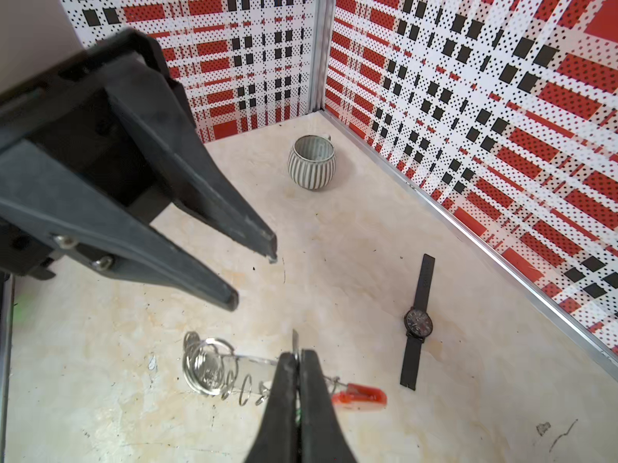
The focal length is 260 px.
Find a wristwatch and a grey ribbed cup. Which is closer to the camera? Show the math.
Wristwatch: at (417, 322), depth ≈ 39.5 cm
Grey ribbed cup: at (314, 174), depth ≈ 52.1 cm
Comparison: 39.5 < 52.1
Closer to the camera: wristwatch
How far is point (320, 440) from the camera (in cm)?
5.8
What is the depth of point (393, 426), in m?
0.322
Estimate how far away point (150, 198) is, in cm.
13.5
